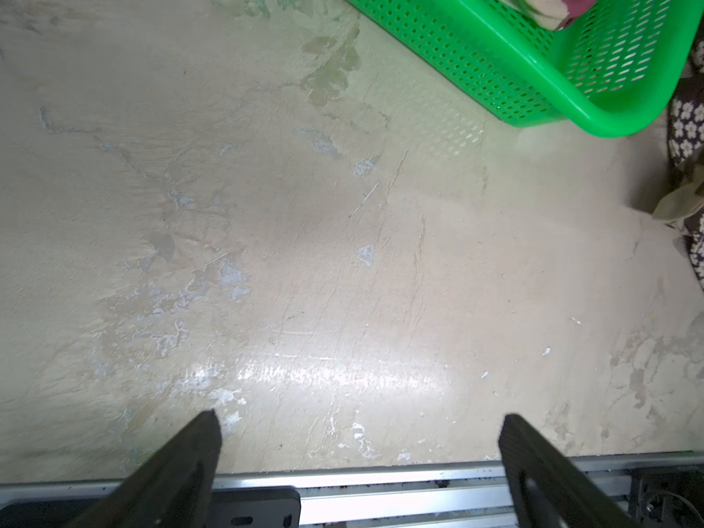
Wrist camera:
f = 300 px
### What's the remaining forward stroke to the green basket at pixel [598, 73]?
The green basket at pixel [598, 73] is 24.8 cm ahead.

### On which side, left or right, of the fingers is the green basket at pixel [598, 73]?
Hmm, right.

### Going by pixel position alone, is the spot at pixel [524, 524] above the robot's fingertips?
No.

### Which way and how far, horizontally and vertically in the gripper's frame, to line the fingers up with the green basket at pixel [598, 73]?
To center the green basket at pixel [598, 73] on the tool axis, the gripper moves 20.6 cm to the right and 10.7 cm up.

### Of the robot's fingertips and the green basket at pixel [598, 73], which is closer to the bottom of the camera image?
The robot's fingertips are closer to the bottom edge than the green basket at pixel [598, 73].

